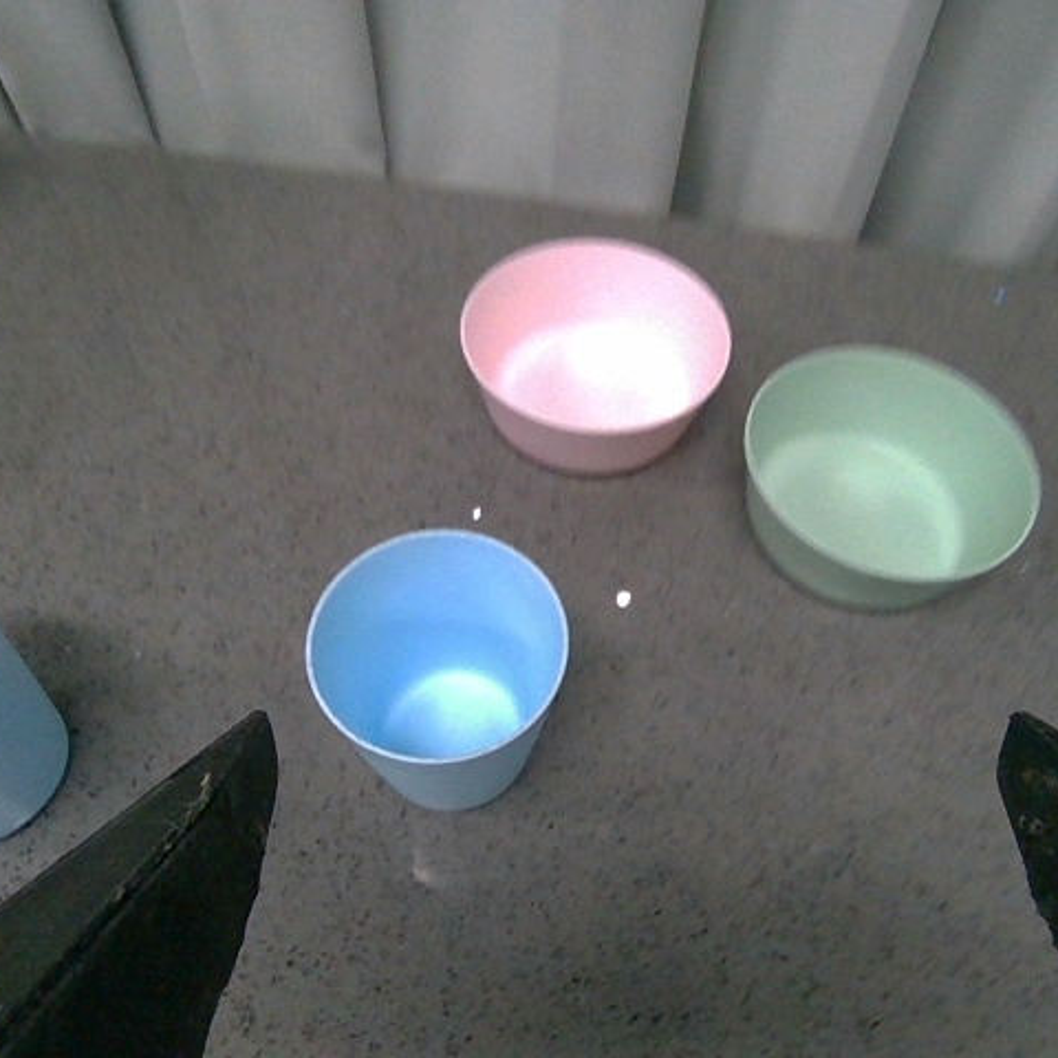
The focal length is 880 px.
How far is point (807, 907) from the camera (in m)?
0.293
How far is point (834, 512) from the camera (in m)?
0.385
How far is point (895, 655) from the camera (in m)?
0.349
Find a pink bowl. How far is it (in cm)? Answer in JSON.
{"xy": [596, 340], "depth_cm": 43.5}
